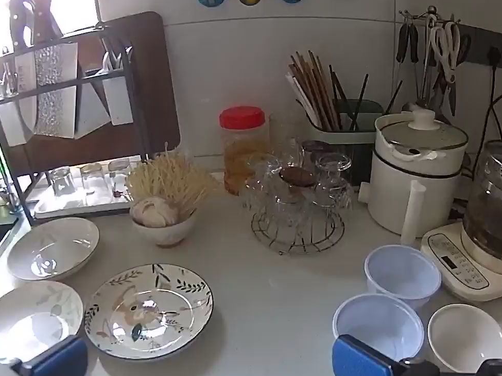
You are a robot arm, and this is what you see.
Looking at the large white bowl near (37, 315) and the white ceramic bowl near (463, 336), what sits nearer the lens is the white ceramic bowl.
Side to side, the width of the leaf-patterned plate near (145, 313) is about 185 millimetres.
